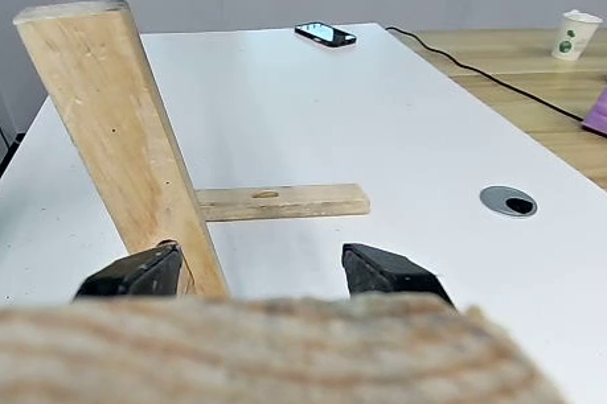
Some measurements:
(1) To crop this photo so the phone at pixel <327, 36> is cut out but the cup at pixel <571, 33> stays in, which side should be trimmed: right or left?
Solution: left
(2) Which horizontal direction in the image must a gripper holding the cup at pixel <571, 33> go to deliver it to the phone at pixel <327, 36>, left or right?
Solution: left
